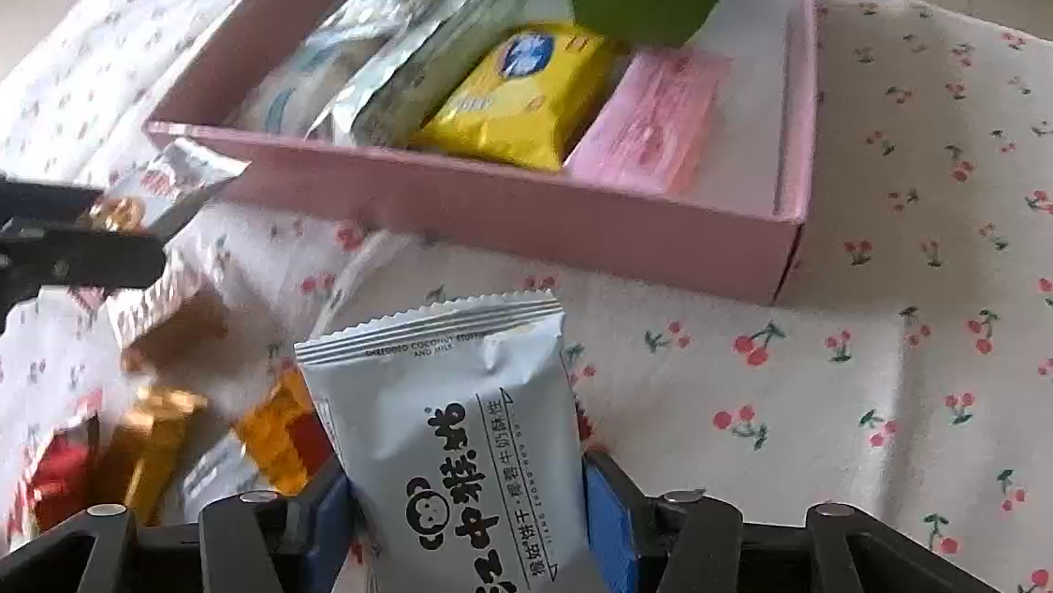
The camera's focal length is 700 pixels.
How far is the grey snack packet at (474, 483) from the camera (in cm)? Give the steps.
Physical size ≈ 3.9 cm
Opposite edges: (362, 509), (581, 460)
Apparent size = √((581 - 362)² + (509 - 460)²) = 224 px
Depth = focal length · physical size / apparent size = 700 · 3.9 / 224 = 12.2 cm
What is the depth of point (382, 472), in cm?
11.8
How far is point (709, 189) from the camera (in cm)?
24.5
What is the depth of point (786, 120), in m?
0.251
